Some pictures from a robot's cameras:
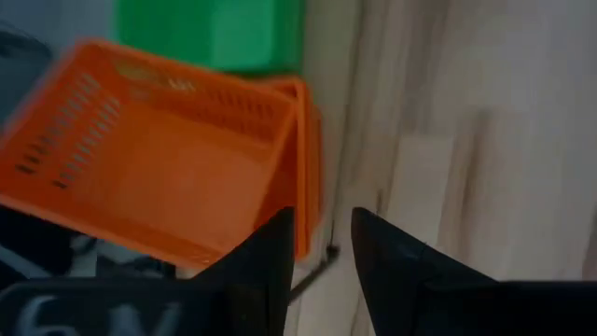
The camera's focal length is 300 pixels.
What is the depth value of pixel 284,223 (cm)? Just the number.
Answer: 9.0
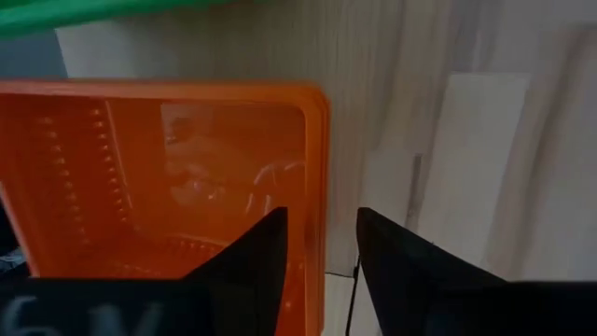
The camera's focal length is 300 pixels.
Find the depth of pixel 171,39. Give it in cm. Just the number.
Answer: 20.7
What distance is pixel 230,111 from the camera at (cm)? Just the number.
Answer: 20.4
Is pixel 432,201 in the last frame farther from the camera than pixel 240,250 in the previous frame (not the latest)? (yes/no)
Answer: yes
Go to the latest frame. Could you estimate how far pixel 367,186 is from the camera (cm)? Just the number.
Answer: 20.8
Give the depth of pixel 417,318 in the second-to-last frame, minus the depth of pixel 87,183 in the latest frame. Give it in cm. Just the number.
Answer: -15.1
